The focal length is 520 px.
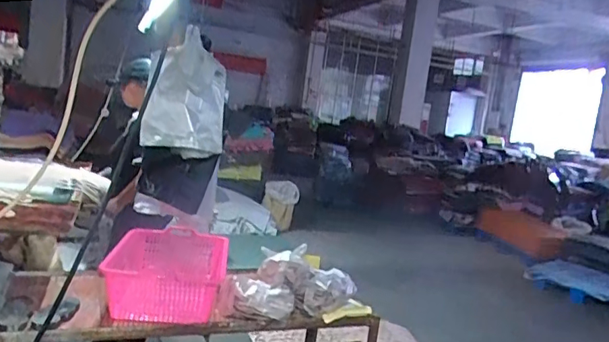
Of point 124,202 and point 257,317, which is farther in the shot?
point 124,202

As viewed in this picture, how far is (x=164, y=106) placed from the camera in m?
1.546

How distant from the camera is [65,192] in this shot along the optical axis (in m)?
2.397

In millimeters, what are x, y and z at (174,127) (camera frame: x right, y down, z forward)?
(-386, -129, 1544)

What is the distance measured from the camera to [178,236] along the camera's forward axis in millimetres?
2143

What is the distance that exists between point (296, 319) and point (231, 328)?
0.226 m

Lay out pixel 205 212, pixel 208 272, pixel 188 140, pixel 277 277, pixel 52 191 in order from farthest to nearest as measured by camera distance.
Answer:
pixel 52 191, pixel 208 272, pixel 277 277, pixel 205 212, pixel 188 140

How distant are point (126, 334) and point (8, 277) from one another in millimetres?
591

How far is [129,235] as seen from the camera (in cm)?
207.9

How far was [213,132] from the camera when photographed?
1.571m

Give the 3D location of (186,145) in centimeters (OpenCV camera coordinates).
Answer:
(-34.8, -7.4, 152.6)

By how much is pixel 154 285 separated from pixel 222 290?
246 mm

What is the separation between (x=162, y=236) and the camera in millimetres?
2118

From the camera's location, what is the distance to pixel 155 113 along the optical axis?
1563mm

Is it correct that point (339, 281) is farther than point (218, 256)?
No

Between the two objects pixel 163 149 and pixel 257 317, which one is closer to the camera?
pixel 163 149

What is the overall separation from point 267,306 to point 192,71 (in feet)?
2.699

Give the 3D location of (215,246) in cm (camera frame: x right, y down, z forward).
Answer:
(-36.7, 30.9, 213.1)

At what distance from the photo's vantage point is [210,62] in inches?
60.55

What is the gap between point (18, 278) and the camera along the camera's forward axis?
6.136ft

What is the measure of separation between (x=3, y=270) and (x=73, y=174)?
0.785 m

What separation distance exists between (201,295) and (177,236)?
51.8 cm

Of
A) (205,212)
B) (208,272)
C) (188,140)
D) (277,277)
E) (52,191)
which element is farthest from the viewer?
(52,191)
